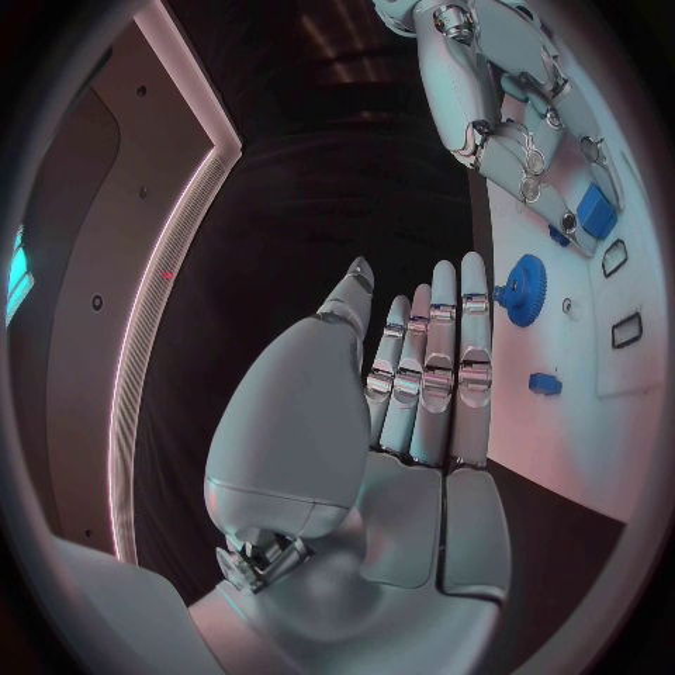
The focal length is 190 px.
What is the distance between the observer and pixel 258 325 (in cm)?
76.5

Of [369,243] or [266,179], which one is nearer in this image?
[369,243]

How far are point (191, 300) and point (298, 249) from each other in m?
0.726

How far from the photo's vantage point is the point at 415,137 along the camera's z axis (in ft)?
2.478

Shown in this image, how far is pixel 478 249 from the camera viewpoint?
11.00 inches

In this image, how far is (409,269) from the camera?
0.620 metres

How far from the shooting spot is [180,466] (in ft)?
2.109

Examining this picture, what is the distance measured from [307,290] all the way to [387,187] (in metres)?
0.510

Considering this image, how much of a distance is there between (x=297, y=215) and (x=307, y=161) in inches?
15.03

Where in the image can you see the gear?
(522, 294)

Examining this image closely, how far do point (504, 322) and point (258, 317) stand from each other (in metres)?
0.817

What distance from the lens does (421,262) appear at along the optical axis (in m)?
0.612

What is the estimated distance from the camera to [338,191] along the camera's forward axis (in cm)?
80.5

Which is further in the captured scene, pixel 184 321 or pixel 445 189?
pixel 184 321

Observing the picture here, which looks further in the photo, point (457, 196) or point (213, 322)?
point (213, 322)

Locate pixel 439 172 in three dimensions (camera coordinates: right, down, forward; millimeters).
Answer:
(449, -603, 667)

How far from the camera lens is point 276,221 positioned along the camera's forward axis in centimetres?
88.3

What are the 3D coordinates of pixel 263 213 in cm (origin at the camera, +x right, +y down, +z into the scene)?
(-43.0, -56.4, 93.5)
